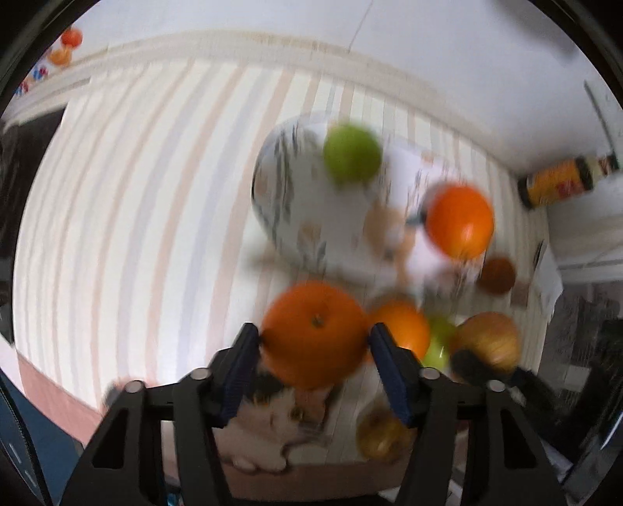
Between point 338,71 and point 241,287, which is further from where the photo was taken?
point 338,71

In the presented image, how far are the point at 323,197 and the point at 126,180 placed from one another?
0.212m

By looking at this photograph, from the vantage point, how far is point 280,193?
0.207 meters

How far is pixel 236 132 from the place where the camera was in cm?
21.5

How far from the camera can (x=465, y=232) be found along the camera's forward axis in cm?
18.2

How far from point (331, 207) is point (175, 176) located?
0.525 ft

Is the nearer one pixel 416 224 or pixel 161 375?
pixel 161 375

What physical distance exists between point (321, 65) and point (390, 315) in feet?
0.985

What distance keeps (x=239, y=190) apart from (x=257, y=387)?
0.186 metres

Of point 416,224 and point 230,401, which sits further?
point 416,224

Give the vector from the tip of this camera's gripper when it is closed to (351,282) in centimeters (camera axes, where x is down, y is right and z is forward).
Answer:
(-1.7, 3.7, 9.7)

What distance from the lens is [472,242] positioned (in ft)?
0.600

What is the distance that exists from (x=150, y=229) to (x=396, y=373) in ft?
0.752

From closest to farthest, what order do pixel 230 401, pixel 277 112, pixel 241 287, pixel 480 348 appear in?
pixel 230 401, pixel 480 348, pixel 241 287, pixel 277 112

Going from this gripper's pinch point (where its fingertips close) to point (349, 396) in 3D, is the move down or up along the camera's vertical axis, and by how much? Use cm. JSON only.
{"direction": "down", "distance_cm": 10.0}

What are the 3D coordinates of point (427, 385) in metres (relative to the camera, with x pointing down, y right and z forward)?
(0.040, 0.038, 0.065)

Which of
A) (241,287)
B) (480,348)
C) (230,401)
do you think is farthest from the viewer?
(241,287)

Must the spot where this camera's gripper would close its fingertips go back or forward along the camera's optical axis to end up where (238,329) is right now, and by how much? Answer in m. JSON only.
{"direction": "forward", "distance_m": 0.070}

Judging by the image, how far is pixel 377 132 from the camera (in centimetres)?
25.2

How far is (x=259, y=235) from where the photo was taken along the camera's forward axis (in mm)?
212

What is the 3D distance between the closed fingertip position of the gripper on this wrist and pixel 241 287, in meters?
0.099

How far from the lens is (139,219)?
7.36 inches

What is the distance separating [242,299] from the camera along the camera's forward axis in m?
0.204

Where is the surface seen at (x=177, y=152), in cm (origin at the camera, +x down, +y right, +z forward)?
(-11.6, -14.1, 20.0)

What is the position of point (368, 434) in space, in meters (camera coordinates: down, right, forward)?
(0.160, 0.053, 0.180)

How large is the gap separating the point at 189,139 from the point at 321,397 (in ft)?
0.980

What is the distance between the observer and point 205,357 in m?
0.192
